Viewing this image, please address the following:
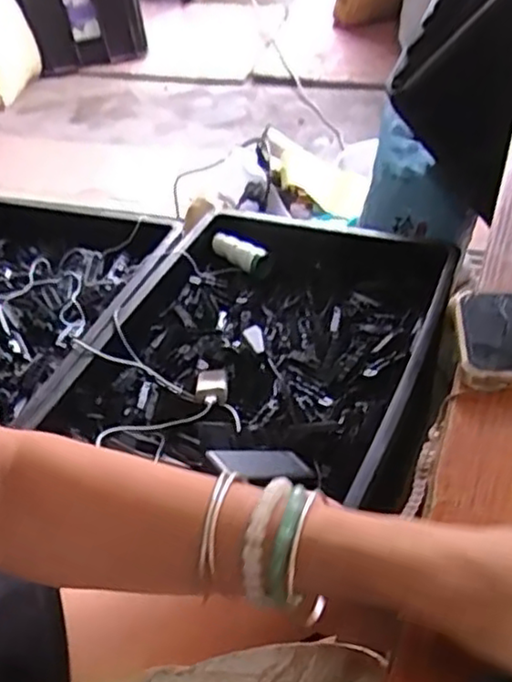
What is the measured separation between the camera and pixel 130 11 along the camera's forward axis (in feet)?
8.833

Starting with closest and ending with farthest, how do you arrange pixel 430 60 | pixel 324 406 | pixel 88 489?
pixel 88 489, pixel 324 406, pixel 430 60

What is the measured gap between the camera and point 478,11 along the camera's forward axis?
3.177 ft

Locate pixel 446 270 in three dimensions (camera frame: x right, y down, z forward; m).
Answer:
(0.273, -0.087, 1.012)

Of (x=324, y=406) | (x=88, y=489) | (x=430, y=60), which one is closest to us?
(x=88, y=489)

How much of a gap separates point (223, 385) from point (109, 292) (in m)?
0.295

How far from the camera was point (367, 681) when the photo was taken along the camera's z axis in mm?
332

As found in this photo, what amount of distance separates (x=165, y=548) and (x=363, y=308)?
0.790 metres

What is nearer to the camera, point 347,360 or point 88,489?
point 88,489

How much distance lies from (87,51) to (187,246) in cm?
193.3

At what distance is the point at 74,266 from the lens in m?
1.157

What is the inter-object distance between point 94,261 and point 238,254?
23.8cm

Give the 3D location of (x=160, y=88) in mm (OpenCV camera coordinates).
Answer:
(-328, -813, 2542)

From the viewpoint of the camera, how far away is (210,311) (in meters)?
1.043

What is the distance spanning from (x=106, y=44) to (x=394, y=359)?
221.8cm

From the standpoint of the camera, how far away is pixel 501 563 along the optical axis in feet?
0.750

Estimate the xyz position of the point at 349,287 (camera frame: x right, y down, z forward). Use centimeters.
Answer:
(14.3, -6.9, 107.8)

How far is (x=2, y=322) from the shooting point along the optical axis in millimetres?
1047

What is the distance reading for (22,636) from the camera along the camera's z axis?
1.179ft

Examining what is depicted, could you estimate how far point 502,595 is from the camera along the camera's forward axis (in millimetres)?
217

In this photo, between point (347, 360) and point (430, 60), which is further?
point (430, 60)

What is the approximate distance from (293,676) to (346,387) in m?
0.625
